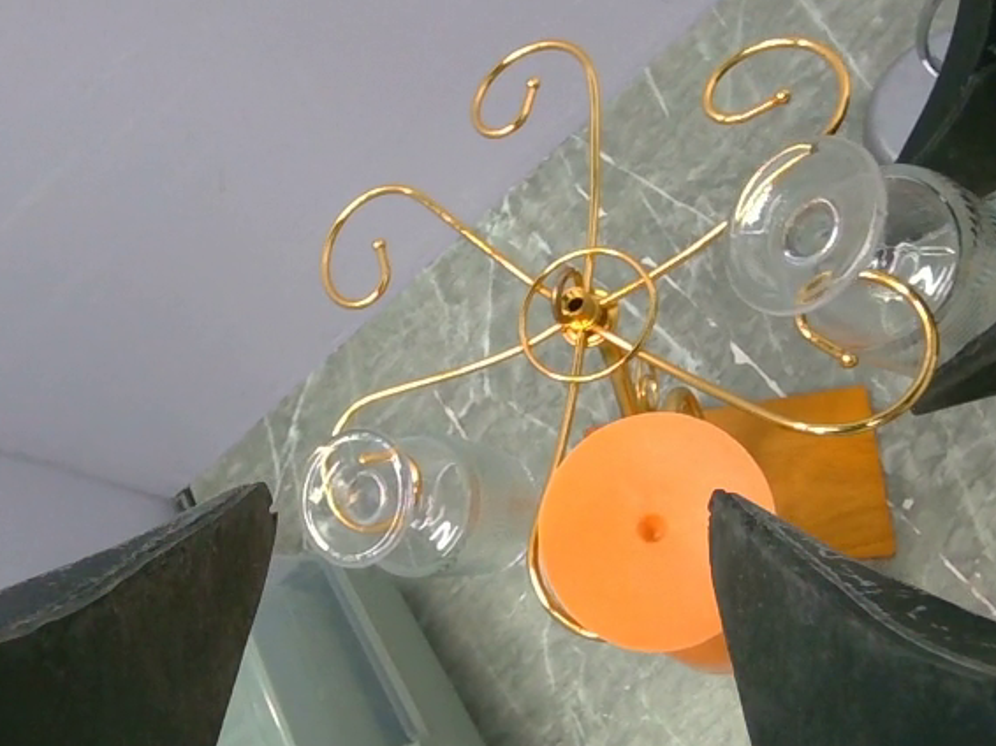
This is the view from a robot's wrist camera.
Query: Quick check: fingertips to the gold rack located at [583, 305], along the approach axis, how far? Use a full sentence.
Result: Depth-wise, along the approach, the gold rack located at [583, 305] lies in front of the fingers by 5.3 in.
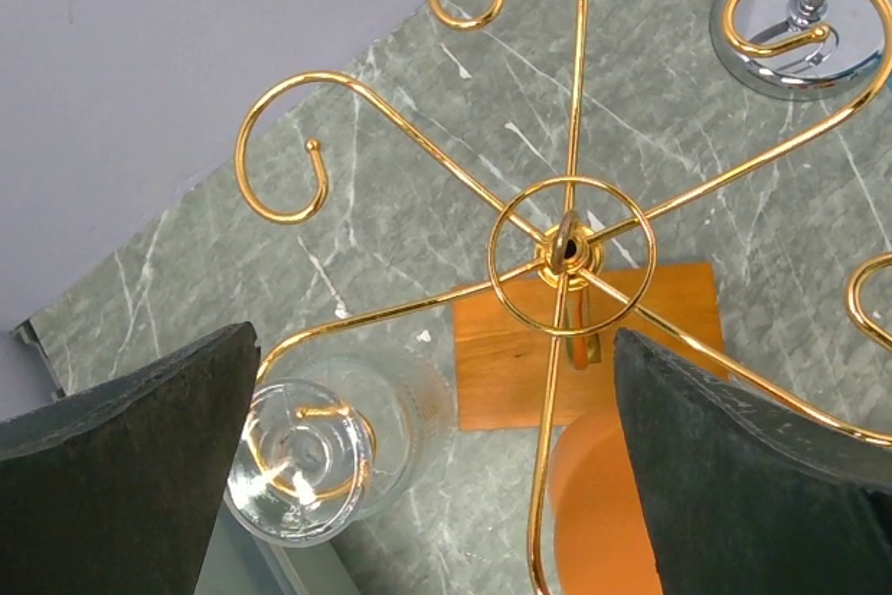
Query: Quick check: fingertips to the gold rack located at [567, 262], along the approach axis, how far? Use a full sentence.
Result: Depth-wise, along the approach, the gold rack located at [567, 262] lies in front of the fingers by 2.1 in.
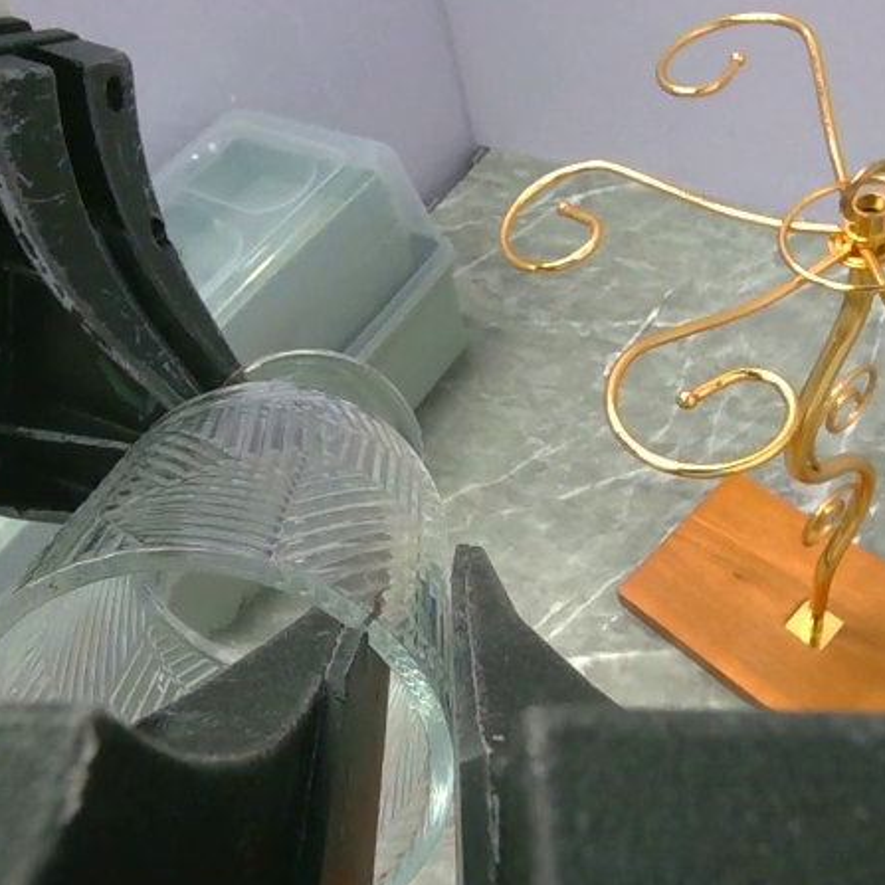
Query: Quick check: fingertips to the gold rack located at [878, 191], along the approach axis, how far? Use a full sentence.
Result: Depth-wise, along the approach, the gold rack located at [878, 191] lies in front of the fingers by 6.4 in.
